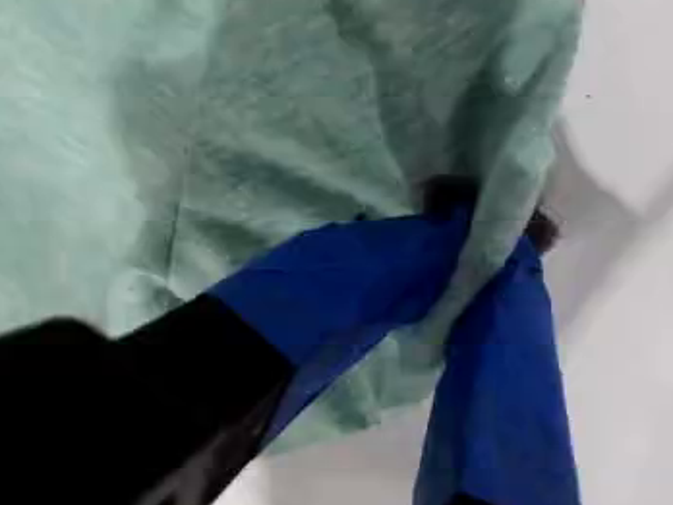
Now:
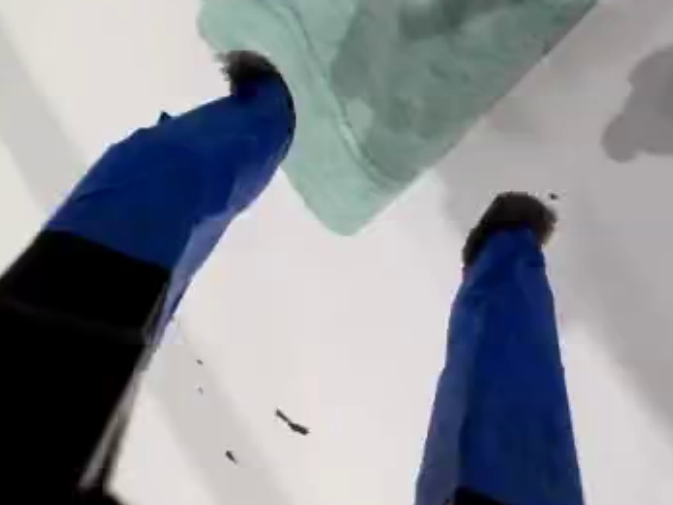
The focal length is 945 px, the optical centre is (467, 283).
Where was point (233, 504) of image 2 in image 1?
out of view
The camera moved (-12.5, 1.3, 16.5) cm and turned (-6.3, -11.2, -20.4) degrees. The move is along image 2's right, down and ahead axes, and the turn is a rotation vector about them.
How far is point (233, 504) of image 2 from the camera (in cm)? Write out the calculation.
In image 1: out of view, so can't triangulate
Depth by eye ≈ 26.9 cm
